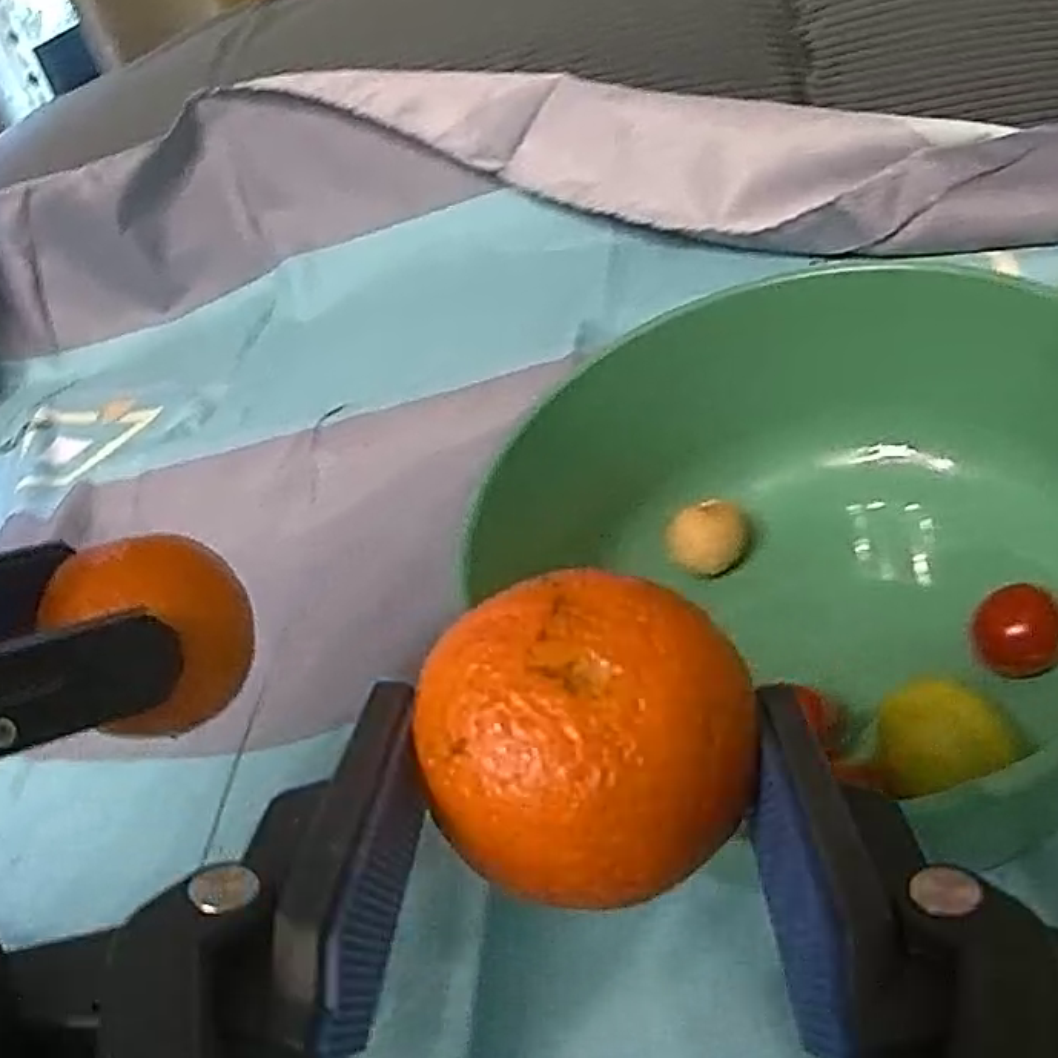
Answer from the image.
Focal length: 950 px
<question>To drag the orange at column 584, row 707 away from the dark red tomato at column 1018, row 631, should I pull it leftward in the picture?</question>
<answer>yes</answer>
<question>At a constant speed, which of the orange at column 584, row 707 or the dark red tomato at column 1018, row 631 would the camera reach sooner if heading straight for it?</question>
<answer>the orange</answer>
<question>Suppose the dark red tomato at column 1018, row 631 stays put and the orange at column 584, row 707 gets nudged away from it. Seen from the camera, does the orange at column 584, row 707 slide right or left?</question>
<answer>left</answer>
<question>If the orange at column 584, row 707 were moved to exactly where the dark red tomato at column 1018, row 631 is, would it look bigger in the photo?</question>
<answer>no</answer>
